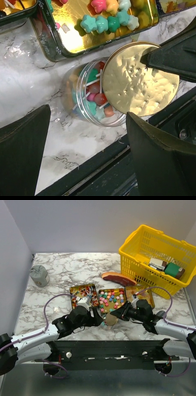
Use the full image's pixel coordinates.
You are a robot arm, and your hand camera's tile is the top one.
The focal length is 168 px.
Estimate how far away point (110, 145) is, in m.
0.28
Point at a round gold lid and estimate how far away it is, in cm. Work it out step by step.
Position in the image: (140, 84)
Endpoints: (117, 49), (158, 111)
Size in pixels = √((158 − 117)² + (111 − 49)²) = 74 px
Real size ≈ 8.0 cm
Depth = focal length × real size ÷ size in pixels = 168 × 8.0 ÷ 74 = 18.2 cm
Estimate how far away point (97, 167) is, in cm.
26.9
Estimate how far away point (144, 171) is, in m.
0.10
